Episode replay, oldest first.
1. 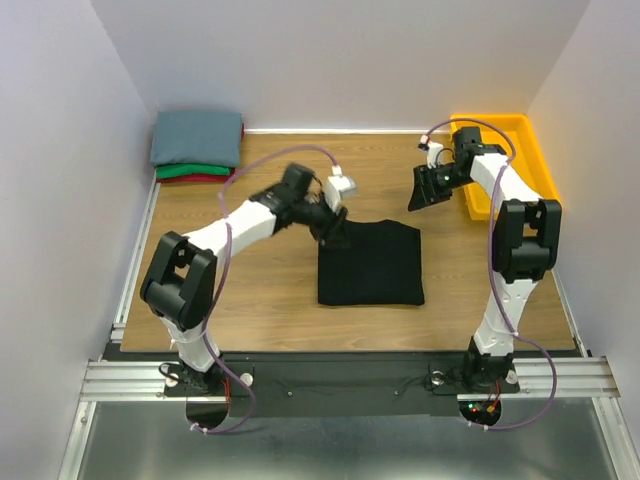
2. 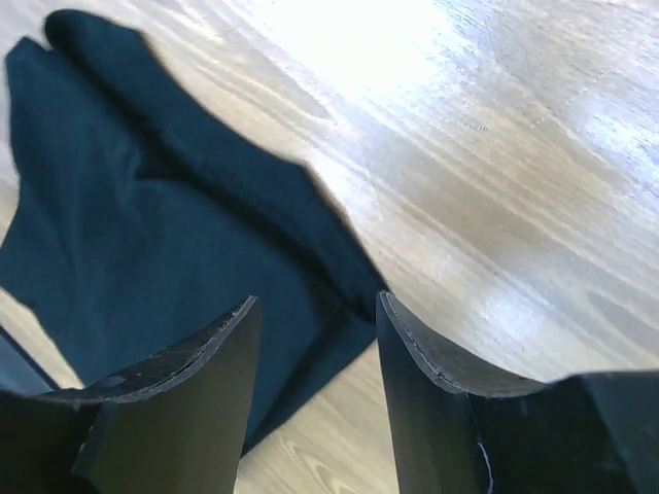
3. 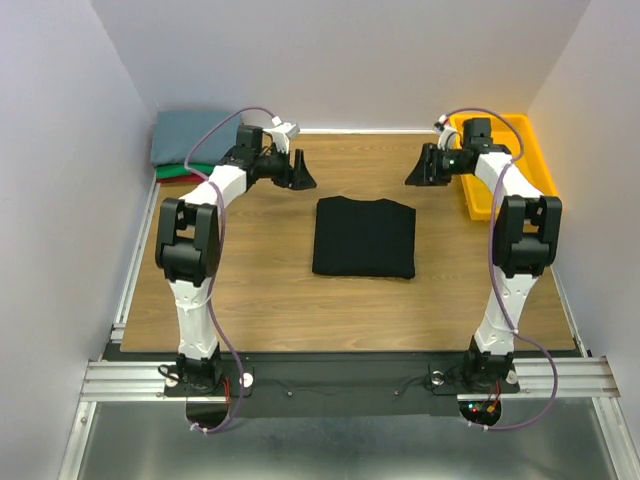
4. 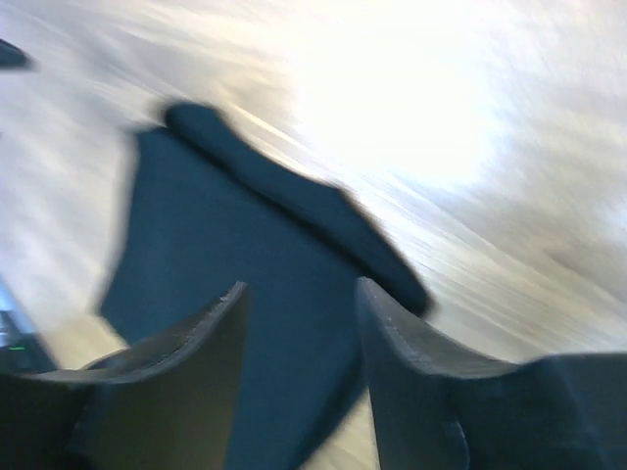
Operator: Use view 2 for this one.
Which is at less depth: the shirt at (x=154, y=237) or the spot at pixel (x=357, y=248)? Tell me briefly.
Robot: Looks like the spot at pixel (x=357, y=248).
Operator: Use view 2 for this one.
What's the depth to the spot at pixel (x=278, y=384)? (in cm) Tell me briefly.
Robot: The depth is 25.0 centimetres.
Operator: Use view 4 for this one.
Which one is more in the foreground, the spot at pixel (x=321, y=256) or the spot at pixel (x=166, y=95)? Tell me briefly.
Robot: The spot at pixel (x=321, y=256), it seems.
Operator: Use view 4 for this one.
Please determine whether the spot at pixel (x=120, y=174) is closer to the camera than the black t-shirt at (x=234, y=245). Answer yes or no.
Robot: no
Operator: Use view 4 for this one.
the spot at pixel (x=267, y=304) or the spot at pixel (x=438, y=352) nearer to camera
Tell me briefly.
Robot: Pretty sure it's the spot at pixel (x=438, y=352).
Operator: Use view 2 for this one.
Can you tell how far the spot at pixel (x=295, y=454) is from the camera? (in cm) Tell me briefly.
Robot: Approximately 29.5 centimetres.
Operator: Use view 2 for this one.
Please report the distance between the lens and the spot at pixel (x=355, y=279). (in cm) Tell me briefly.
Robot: Close to 22.1 centimetres.
